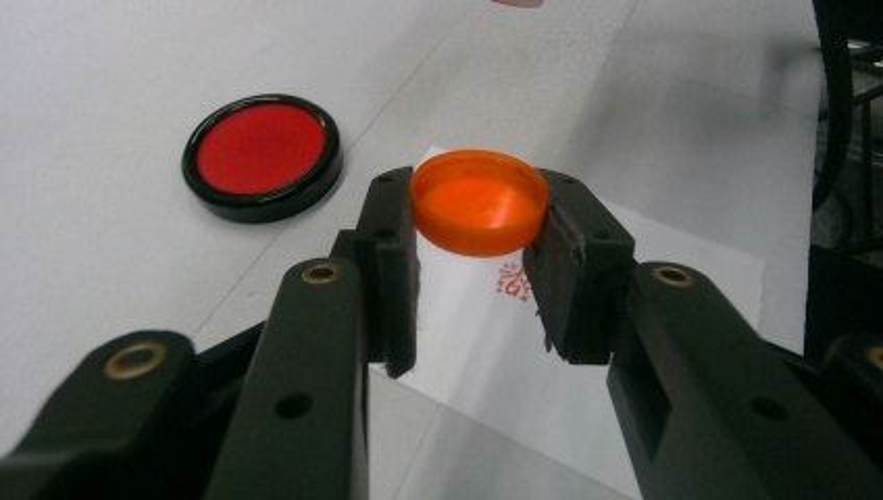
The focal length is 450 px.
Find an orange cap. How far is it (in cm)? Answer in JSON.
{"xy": [475, 211], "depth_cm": 8.0}
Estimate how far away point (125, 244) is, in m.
0.187
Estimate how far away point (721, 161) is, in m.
0.212
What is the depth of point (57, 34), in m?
0.267
